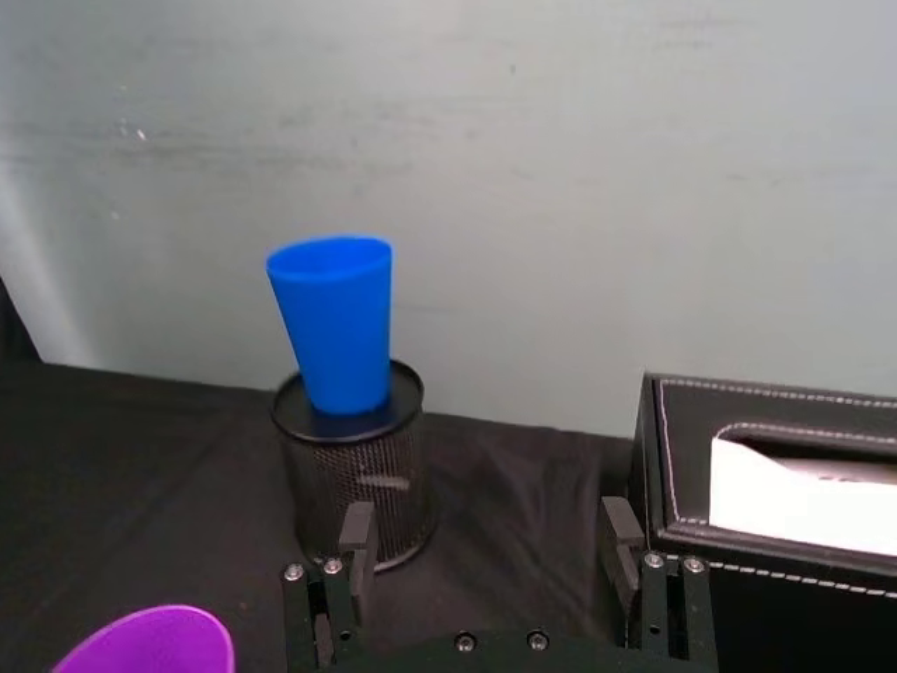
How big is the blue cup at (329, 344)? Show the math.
Actual size ≈ 9.5 cm
Endpoints: (329, 237), (329, 412)
Size in the image = 412 - 237 = 175 px
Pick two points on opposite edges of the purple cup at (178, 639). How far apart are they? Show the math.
Actual size ≈ 5.1 cm
Endpoints: (86, 639), (230, 639)
Size in the image = 230 - 86 = 144 px
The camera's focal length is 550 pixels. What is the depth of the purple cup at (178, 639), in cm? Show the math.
Depth = focal length × actual size / size in the image = 550 × 5.1 / 144 = 19.5 cm
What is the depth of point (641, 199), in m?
0.625
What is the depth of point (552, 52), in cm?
57.8
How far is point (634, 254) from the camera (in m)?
0.655
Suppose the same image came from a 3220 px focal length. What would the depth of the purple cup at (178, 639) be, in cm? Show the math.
Depth = focal length × actual size / size in the image = 3220 × 5.1 / 144 = 114.0 cm
